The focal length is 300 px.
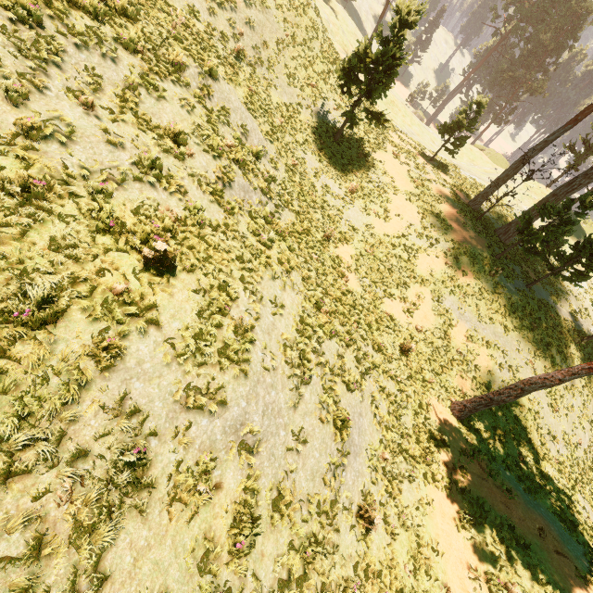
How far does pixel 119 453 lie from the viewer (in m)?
4.35

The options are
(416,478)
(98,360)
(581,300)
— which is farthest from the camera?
(581,300)

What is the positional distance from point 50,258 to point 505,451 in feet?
64.9

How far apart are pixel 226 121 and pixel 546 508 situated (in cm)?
2154

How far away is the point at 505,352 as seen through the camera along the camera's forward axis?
18422 millimetres

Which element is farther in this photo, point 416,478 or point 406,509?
point 416,478

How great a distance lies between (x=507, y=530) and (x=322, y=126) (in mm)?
25572

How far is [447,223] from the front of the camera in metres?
21.6

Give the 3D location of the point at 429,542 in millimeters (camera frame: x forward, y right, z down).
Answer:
(10070, 4516, 8355)

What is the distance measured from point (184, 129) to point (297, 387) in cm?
860

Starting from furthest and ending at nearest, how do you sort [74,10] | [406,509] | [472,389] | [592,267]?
[592,267] → [472,389] → [406,509] → [74,10]

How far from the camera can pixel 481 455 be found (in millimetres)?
14242

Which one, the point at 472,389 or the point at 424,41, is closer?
the point at 472,389

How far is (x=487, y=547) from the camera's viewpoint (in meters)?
10.8

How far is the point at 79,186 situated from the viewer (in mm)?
5957

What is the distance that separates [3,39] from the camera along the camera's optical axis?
589cm

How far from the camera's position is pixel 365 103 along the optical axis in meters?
28.2

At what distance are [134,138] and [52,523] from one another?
8.13 m

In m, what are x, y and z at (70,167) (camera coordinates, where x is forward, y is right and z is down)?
(6.00, -4.57, -2.62)

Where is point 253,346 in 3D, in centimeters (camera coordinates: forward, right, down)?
(711, -103, 121)

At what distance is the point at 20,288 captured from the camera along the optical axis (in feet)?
13.9

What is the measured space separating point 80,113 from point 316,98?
66.4ft

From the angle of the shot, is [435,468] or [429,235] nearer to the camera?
[435,468]
